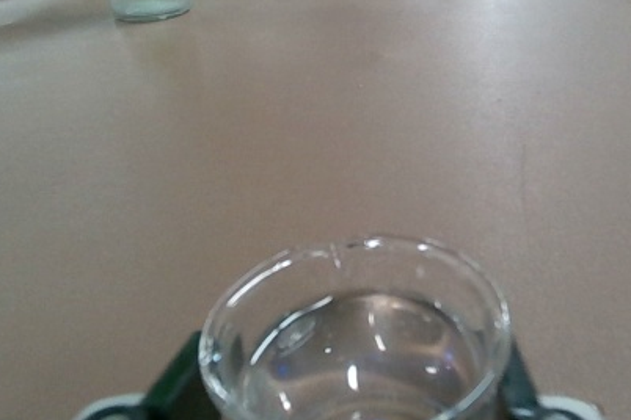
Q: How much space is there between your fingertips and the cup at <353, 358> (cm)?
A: approx. 0.4 cm
